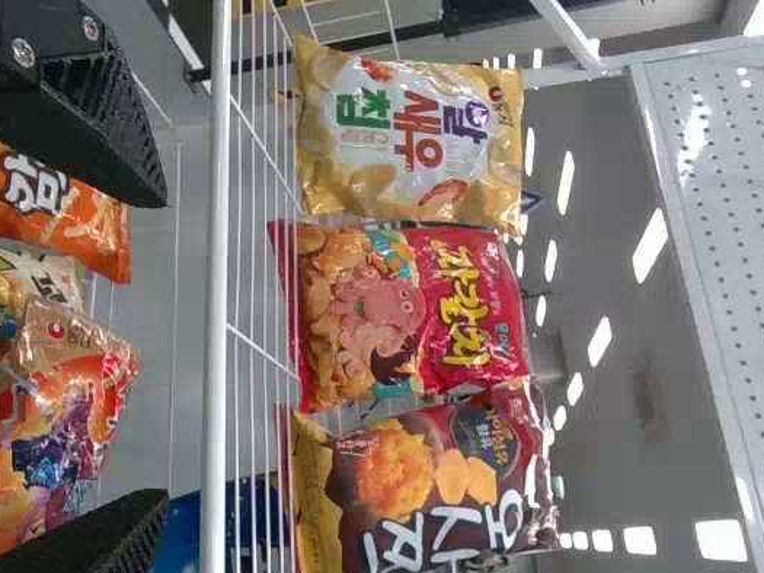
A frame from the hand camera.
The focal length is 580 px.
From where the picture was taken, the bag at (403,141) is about 54 cm away.
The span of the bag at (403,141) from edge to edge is 15 cm.
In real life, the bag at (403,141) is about 22 cm long.
